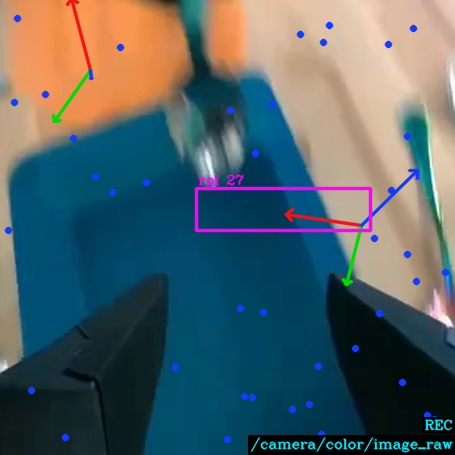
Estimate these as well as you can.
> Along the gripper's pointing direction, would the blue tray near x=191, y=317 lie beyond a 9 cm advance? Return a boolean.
true
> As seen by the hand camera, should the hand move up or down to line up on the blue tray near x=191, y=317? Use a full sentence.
In my own camera frame, to point at the blue tray near x=191, y=317 I have to go down.
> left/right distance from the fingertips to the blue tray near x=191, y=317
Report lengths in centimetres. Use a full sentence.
The side offset from the fingertips to the blue tray near x=191, y=317 works out to 2.8 cm left.
